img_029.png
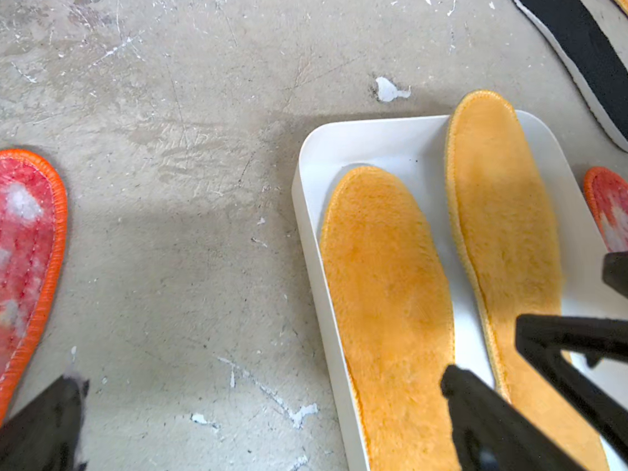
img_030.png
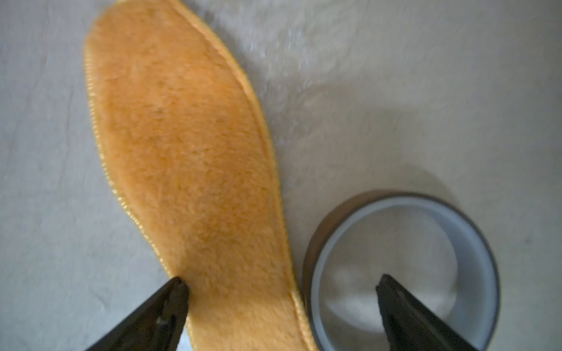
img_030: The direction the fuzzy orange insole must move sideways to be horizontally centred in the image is right.
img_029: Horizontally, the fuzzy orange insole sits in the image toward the right.
